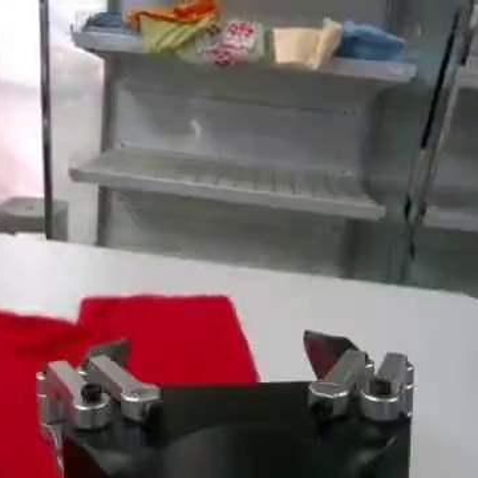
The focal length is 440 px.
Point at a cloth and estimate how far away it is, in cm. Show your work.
Pixel: (369, 43)
Endpoints: (342, 38), (402, 46)
Span in the image = √((402 − 342)² + (46 − 38)²) = 61 px
True span ≈ 15.5 cm
Depth = focal length × true span ÷ span in the image = 440 × 15.5 ÷ 61 = 111.8 cm
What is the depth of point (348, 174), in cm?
152.7
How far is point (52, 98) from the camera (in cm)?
111.6
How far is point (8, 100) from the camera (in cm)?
183.6
